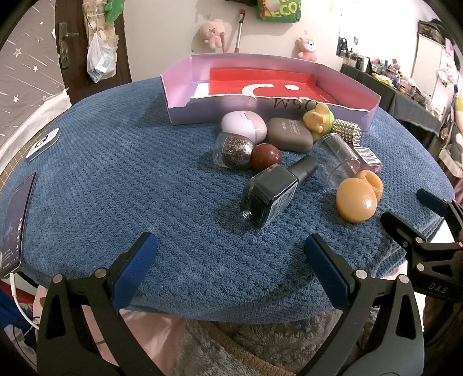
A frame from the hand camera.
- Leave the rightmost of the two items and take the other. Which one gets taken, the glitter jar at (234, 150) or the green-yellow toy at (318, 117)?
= the glitter jar
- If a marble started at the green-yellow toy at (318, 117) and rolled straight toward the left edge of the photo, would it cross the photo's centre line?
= yes
